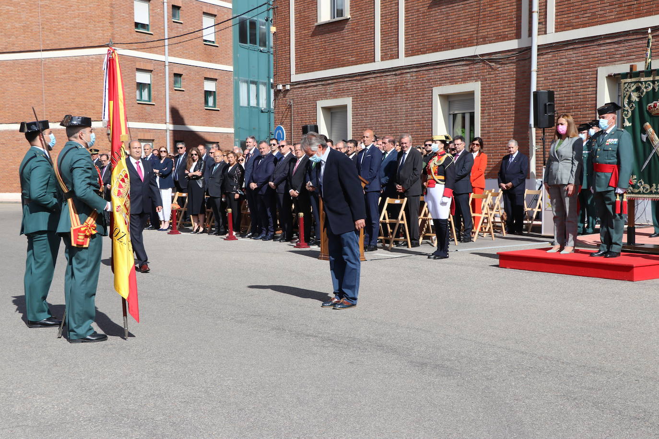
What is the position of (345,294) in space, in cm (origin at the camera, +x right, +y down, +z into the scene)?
(18, 86, 795)

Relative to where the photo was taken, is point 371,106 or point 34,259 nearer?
point 34,259

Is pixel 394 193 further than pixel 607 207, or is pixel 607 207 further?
pixel 394 193

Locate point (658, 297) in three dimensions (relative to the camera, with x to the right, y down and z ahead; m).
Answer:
(3.85, 0.91, 8.20)

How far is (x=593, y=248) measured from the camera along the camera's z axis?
11.6 meters

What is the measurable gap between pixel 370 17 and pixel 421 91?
2888 mm

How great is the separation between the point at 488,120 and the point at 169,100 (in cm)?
2278

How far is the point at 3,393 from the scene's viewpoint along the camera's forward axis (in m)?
4.95

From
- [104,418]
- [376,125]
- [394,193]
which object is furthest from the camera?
[376,125]

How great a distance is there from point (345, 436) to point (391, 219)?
10.2 meters

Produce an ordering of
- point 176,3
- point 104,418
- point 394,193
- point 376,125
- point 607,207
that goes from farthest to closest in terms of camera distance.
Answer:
point 176,3
point 376,125
point 394,193
point 607,207
point 104,418

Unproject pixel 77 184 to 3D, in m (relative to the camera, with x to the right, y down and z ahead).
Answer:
(-2.21, -0.31, 6.16)

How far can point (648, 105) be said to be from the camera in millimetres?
10633

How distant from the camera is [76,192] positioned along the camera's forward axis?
6.15m

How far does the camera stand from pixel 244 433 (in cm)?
412

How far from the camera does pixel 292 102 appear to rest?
23.4 meters

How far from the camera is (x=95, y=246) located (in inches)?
255

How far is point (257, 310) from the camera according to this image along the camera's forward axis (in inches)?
305

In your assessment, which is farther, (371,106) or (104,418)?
(371,106)

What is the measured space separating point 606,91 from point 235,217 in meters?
9.12

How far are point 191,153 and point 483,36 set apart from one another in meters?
8.11

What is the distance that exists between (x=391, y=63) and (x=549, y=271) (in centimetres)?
1124

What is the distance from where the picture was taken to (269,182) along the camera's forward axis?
15406mm
